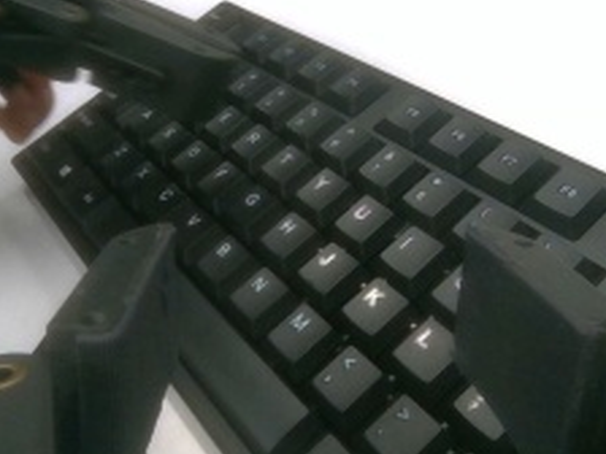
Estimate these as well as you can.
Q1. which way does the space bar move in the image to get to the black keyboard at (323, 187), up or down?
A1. up

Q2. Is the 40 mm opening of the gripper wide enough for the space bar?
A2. yep

